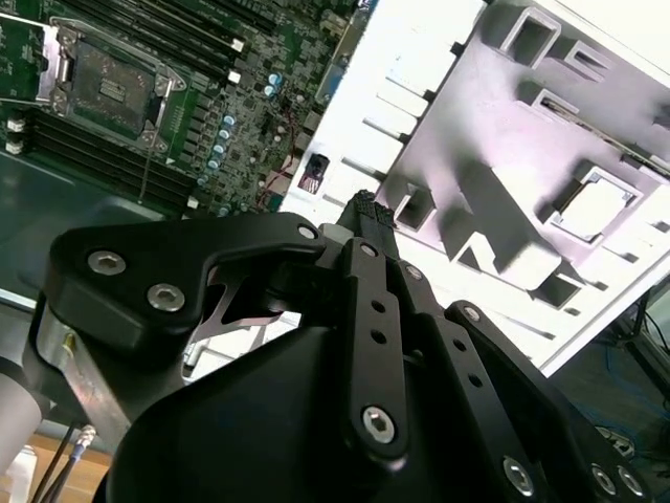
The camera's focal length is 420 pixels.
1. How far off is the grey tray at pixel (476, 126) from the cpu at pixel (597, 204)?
roughly 129 mm
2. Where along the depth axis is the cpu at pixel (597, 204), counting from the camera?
roughly 360 mm
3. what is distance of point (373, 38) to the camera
roughly 166 mm
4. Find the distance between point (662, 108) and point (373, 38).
roughly 299 mm
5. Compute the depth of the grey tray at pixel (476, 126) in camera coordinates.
roughly 345 mm
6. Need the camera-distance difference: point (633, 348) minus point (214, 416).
roughly 1028 mm
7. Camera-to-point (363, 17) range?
roughly 197 mm
